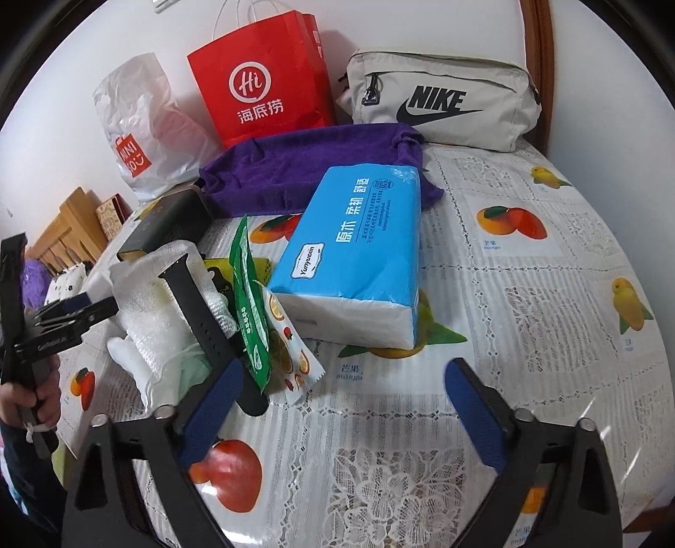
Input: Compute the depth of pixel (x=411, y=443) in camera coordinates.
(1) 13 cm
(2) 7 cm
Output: 1
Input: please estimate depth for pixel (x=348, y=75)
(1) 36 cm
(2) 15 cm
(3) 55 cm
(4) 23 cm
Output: 1
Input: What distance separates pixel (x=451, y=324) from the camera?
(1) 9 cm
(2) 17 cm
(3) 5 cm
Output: 2
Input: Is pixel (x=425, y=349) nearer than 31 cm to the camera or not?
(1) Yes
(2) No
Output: 1
